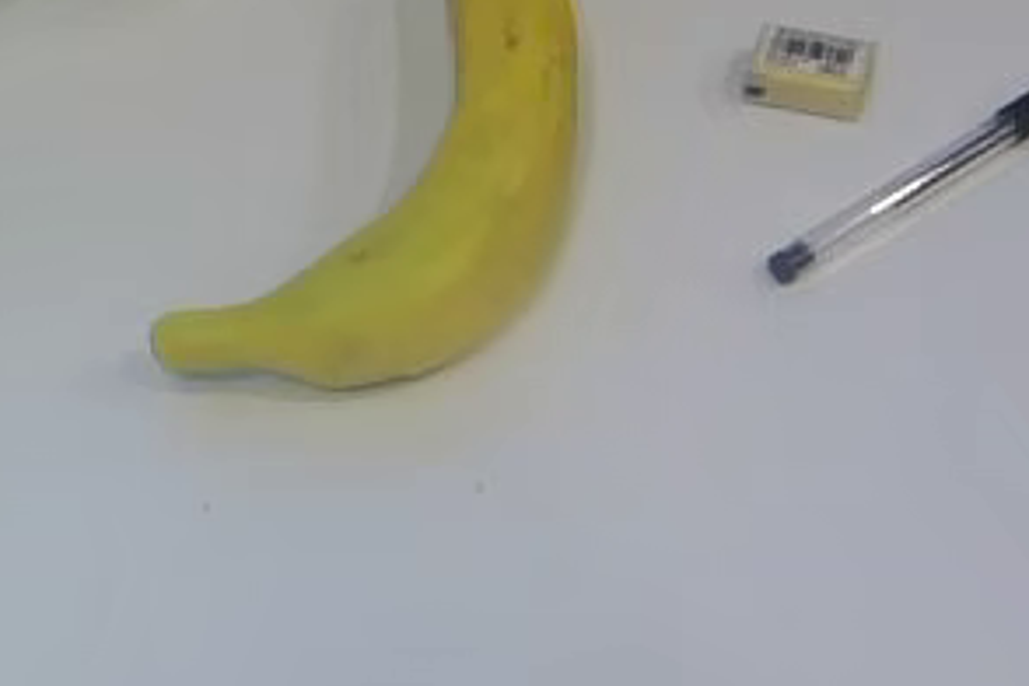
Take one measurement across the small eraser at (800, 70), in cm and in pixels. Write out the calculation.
True size ≈ 3.3 cm
Endpoints: (750, 60), (871, 84)
Size in pixels = √((871 − 750)² + (84 − 60)²) = 123 px
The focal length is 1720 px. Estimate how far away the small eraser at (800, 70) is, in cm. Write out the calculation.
Distance from the camera = focal length × true size ÷ size in pixels = 1720 × 3.3 ÷ 123 = 46.1 cm
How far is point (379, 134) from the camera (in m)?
0.488
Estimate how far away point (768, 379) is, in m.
0.427
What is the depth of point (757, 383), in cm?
42.7
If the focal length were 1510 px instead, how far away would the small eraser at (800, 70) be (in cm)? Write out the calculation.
Distance from the camera = focal length × true size ÷ size in pixels = 1510 × 3.3 ÷ 123 = 40.5 cm
